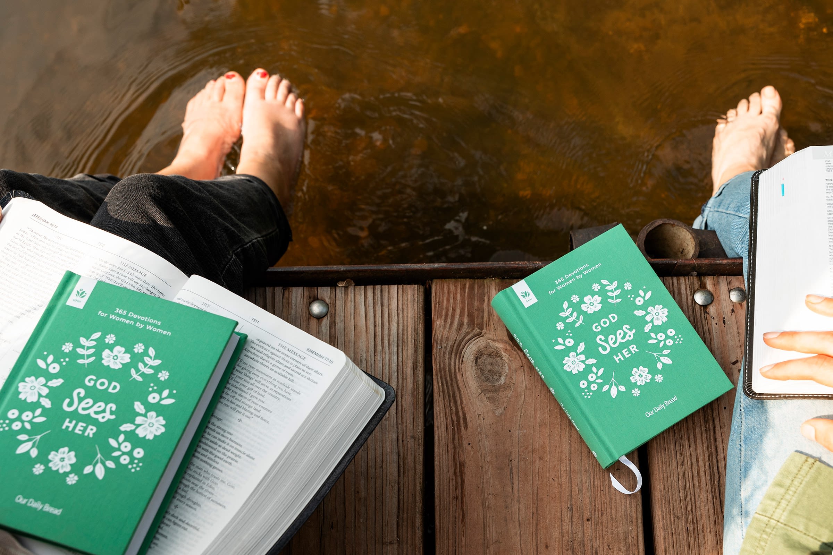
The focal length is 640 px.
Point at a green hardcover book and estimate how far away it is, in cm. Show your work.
Position in the image: (611, 345)
Edges: (546, 267), (675, 422)
Size in the image = sqrt((675 - 546)^2 + (422 - 267)^2) = 202 px
Actual size: about 17.3 cm
Distance = focal length * actual size / size in the image = 640 * 17.3 / 202 = 54.8 cm
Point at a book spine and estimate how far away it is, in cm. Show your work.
Position in the image: (552, 374)
Edges: (498, 295), (610, 464)
Size in the image = sqrt((610 - 498)^2 + (464 - 295)^2) = 203 px
Actual size: about 17.4 cm
Distance = focal length * actual size / size in the image = 640 * 17.4 / 203 = 54.9 cm
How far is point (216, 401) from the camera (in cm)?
44.5
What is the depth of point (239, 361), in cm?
45.7
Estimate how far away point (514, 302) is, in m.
0.559
